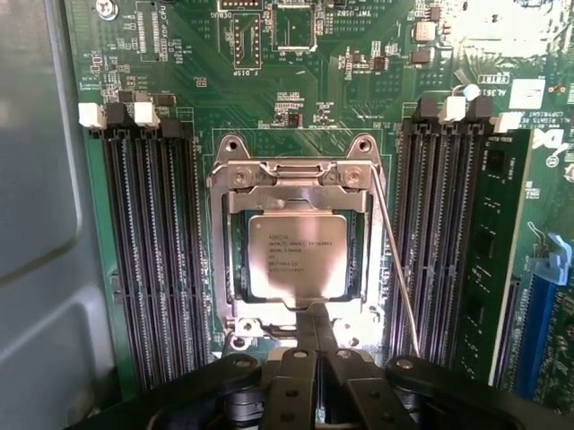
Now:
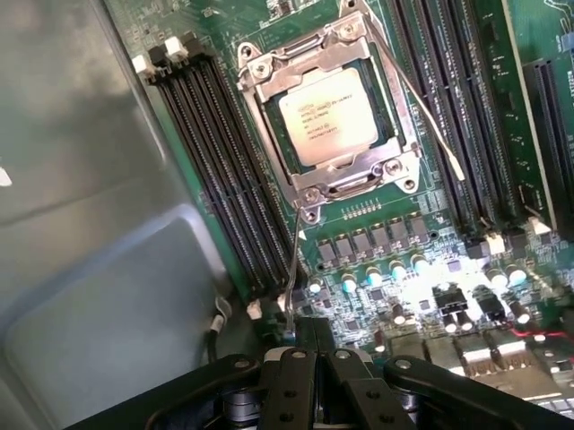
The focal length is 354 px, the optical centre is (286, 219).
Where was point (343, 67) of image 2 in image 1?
[334, 211]
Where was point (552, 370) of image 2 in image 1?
out of view
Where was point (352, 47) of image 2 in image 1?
[351, 195]
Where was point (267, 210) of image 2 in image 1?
[191, 320]
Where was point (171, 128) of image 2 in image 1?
[103, 192]
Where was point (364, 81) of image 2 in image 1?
[349, 233]
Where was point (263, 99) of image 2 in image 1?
[232, 209]
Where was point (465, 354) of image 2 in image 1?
out of view
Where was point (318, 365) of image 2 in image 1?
on the gripper
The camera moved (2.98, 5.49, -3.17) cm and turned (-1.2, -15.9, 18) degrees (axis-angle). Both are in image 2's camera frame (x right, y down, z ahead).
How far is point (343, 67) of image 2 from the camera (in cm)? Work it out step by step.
In image 1: (334, 211)
Lens distortion: small
Corrected for the turn = (334, 211) rotated by (1.2, 15.9, -18) degrees = (433, 171)
Parallax in y = 171 - 67 = 104 px
Pixels from centre = 171 - 219 = -48 px
Depth = (focal length · move down - pixels from centre · move ahead) / parallax = (354 · 5.49 - (-48) · (-3.17)) / 104 = (1943.46 - 152.16) / 104 = 1791.3 / 104 = 17.2 cm
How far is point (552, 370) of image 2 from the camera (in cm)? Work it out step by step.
In image 1: out of view, so can't triangulate
Depth ≈ 18.1 cm
